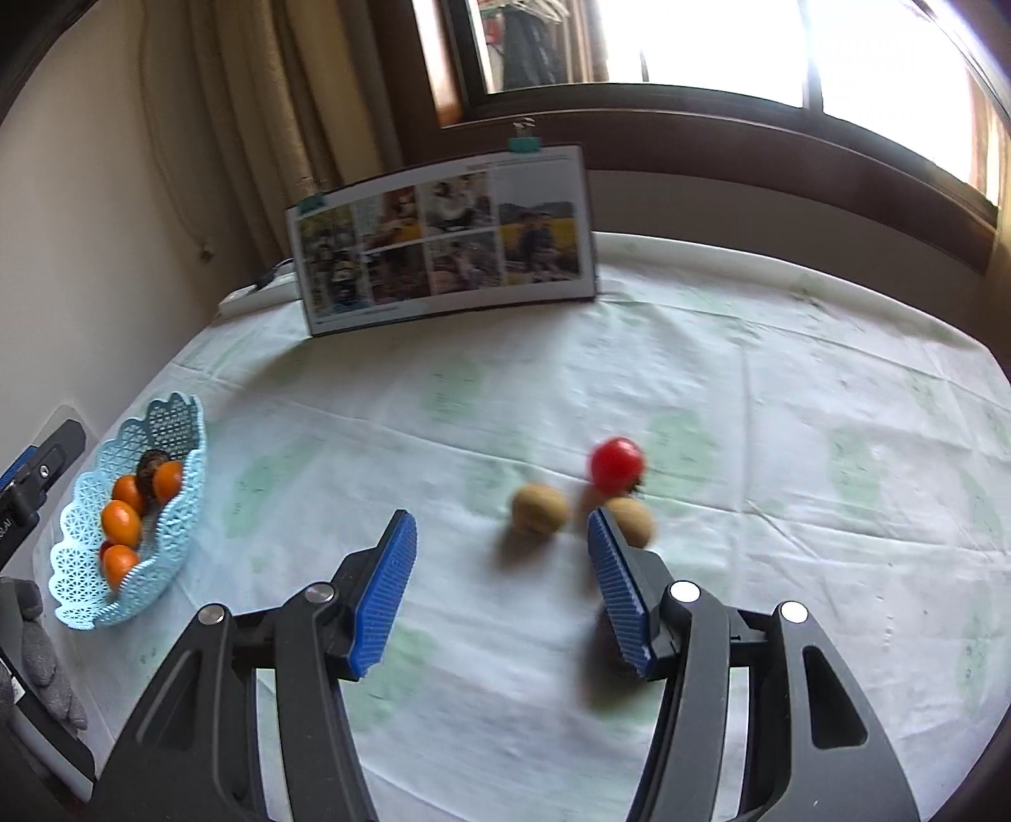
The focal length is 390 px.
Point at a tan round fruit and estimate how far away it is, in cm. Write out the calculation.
Location: (538, 509)
Endpoints: (512, 510), (569, 510)
Size in pixels = 569 - 512 = 57 px
Physical size ~ 2.6 cm
Depth = focal length * physical size / size in pixels = 390 * 2.6 / 57 = 17.8 cm
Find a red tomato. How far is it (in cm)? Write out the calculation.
Location: (616, 460)
Endpoints: (596, 486), (636, 446)
Size in pixels = sqrt((636 - 596)**2 + (486 - 446)**2) = 57 px
Physical size ~ 2.8 cm
Depth = focal length * physical size / size in pixels = 390 * 2.8 / 57 = 19.2 cm
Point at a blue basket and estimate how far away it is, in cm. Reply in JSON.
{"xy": [170, 426], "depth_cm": 24.9}
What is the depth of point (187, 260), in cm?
61.9
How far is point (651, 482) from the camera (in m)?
0.192
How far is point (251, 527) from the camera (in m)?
0.207
